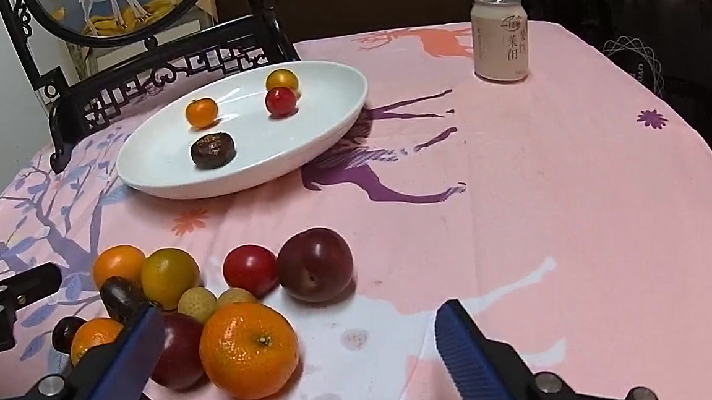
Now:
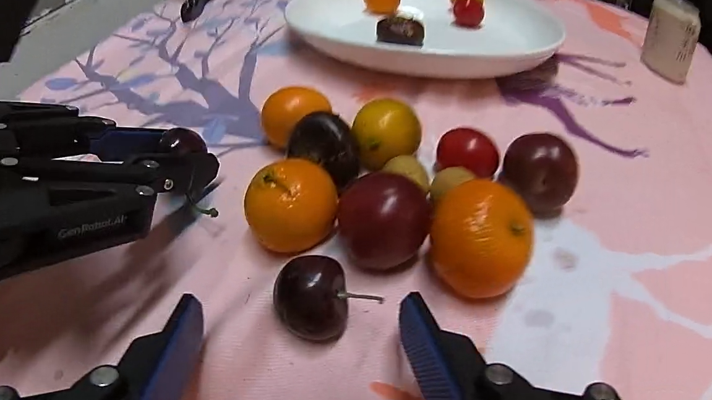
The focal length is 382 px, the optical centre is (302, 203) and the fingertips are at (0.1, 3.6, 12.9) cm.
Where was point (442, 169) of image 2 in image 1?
[226, 291]
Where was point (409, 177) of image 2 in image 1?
[190, 311]
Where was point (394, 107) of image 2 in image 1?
[168, 255]
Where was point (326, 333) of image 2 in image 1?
out of view
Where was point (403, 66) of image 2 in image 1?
[209, 191]
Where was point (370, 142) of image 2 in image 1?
[153, 292]
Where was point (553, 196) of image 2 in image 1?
[327, 287]
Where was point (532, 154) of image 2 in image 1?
[293, 258]
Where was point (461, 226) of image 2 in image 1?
[215, 351]
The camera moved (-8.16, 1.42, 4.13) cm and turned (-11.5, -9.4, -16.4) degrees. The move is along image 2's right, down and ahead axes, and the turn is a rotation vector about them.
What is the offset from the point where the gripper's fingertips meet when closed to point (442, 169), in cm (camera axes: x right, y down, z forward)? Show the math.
In image 1: (226, 291)
Lens distortion: small
Without the rotation = (226, 291) rotated by (11.5, 9.4, 16.4) degrees = (280, 198)
Shift in x = 280 − 442 = -162 px
Pixels from centre = 280 − 302 = -22 px
Depth = (focal length × move right − pixels from centre × move ahead) / shift = (382 × (-8.16) − (-22) × 4.13) / (-162) = (-3117.12 − (-90.86)) / (-162) = -3026.26 / (-162) = 18.7 cm
Right of the camera ≈ 7.2 cm
Down from the camera ≈ -1.8 cm
From the fingertips = (right, down, depth) − fingertips = (7.2, -1.8, 18.7) − (0.1, 3.6, 12.9) = (7.1, -5.4, 5.8) cm
Would the fingertips close on that exact spot? no
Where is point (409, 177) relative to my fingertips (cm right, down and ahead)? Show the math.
In image 1: (190, 311)
Lens distortion: too large to triangulate
Depth ≈ 15.2 cm
Right of the camera ≈ 4.4 cm
Down from the camera ≈ -1.1 cm
From the fingertips = (right, down, depth) − fingertips = (4.4, -1.1, 15.2) − (0.1, 3.6, 12.9) = (4.3, -4.7, 2.3) cm
Would the fingertips close on that exact spot? no
